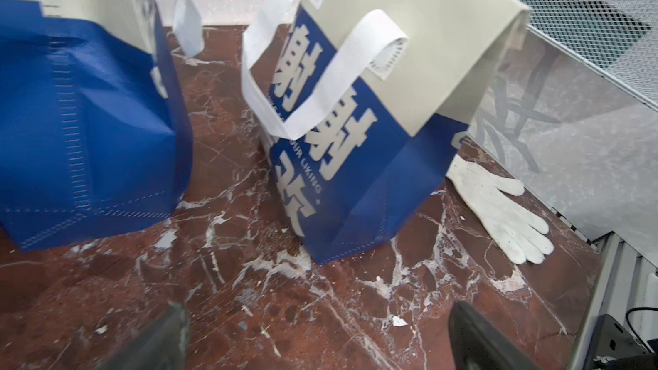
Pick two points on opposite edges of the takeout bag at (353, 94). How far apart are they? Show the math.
Physical size ≈ 19.9 cm
Endpoints: (245, 32), (455, 153)
Size in pixels = √((455 - 245)² + (153 - 32)²) = 242 px
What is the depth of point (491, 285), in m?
0.360
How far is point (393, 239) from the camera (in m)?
0.358
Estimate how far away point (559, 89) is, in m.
0.526
